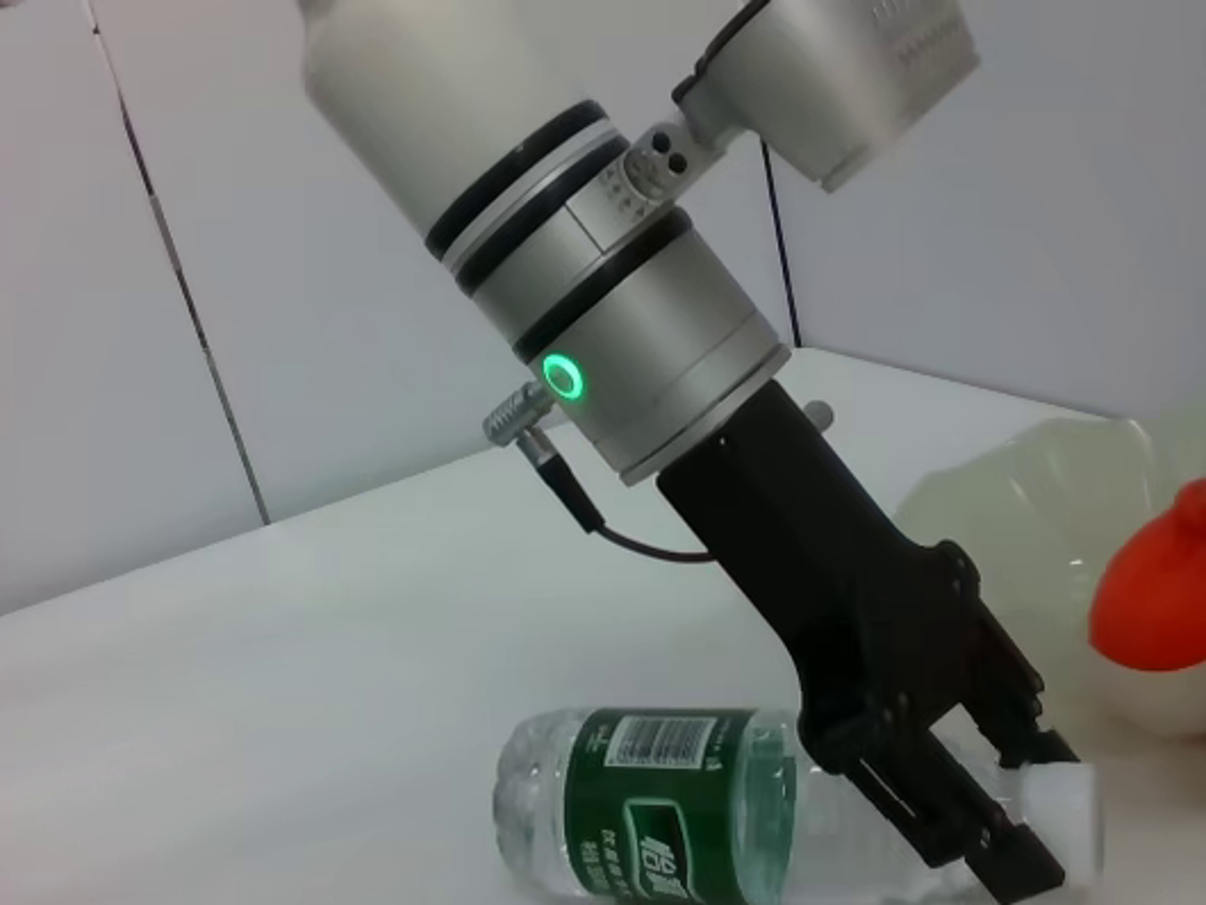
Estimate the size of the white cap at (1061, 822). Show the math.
Real size ≈ 3.2 cm
Opposite edges: (1056, 765), (1068, 885)
Size in pixels = √((1068 − 1056)² + (885 − 765)²) = 121 px
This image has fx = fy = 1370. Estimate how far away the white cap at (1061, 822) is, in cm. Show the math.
Depth = focal length × real size ÷ size in pixels = 1370 × 3.2 ÷ 121 = 36.2 cm
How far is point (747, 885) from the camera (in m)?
0.402
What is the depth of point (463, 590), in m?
0.726
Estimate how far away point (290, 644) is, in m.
0.708
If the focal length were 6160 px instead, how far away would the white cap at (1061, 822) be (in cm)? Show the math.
Depth = focal length × real size ÷ size in pixels = 6160 × 3.2 ÷ 121 = 162.9 cm
